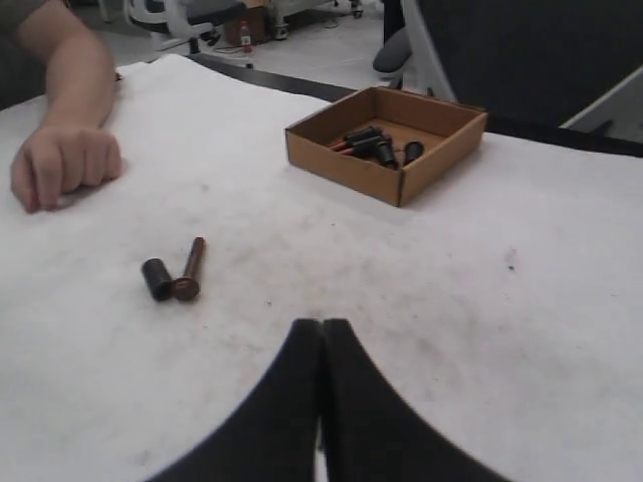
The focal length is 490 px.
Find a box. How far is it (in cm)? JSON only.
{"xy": [342, 162], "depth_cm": 48.0}
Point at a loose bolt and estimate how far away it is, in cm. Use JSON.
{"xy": [189, 263], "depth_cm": 39.4}
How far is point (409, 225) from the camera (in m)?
0.437
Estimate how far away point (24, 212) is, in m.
0.484
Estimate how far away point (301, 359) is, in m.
0.094
